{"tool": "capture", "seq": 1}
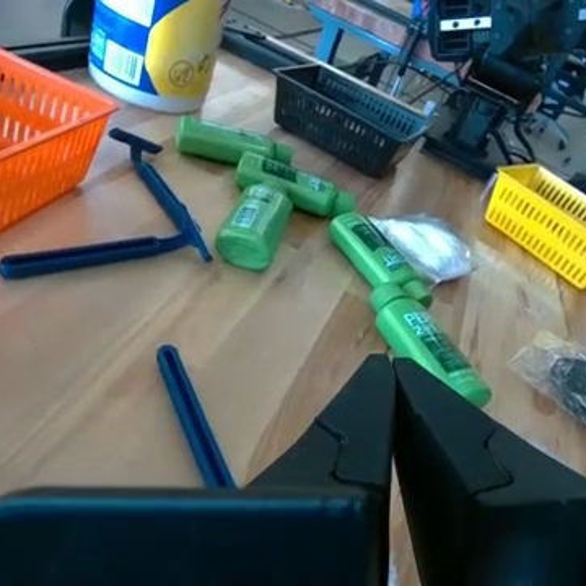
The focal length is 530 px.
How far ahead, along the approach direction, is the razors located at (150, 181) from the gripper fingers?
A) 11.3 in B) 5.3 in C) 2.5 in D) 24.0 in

A)

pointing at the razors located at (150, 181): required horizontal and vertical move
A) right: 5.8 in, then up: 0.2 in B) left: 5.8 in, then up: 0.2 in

B)

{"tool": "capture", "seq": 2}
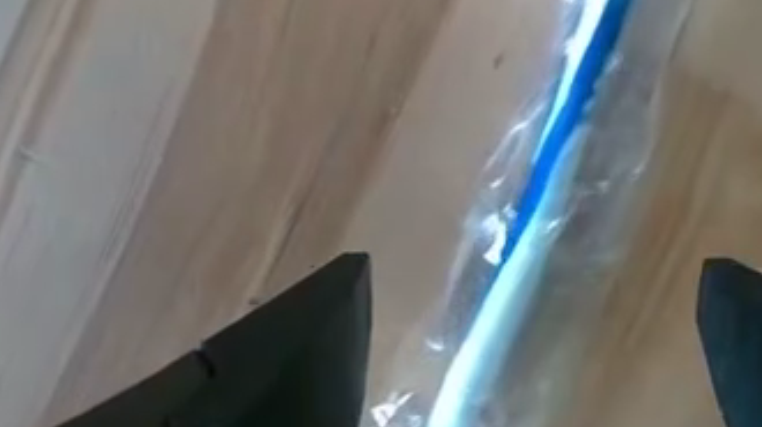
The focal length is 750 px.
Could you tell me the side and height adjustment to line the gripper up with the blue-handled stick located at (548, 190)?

Right: 0.2 in, then up: 0.2 in

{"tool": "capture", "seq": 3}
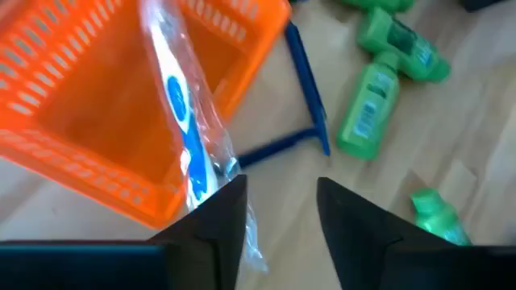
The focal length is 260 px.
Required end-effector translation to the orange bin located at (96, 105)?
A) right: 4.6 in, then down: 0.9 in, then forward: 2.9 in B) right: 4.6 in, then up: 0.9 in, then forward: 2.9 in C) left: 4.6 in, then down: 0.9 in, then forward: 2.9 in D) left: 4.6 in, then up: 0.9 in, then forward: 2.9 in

D)

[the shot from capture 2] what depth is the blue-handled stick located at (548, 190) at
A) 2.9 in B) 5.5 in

B)

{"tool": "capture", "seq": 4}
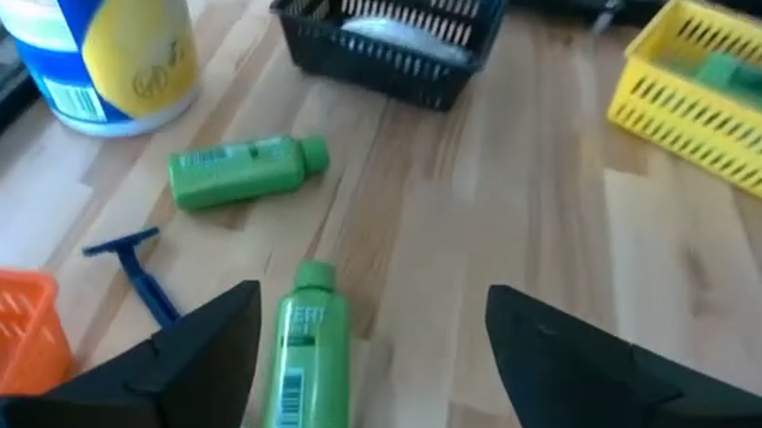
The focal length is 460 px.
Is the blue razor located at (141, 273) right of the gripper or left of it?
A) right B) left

B)

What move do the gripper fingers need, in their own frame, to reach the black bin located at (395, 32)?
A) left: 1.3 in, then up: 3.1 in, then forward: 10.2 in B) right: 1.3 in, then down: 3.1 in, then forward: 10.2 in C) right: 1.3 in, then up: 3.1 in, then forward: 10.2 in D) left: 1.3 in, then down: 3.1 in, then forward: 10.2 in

C)

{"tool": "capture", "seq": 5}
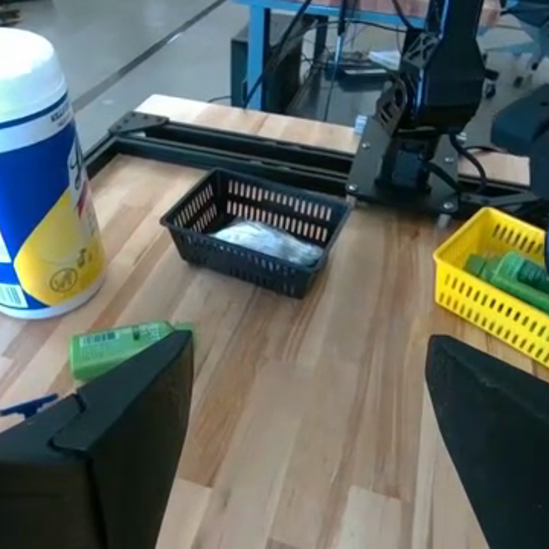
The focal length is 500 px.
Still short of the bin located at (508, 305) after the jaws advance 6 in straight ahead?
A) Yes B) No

A)

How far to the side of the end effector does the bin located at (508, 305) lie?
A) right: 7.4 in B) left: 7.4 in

A)

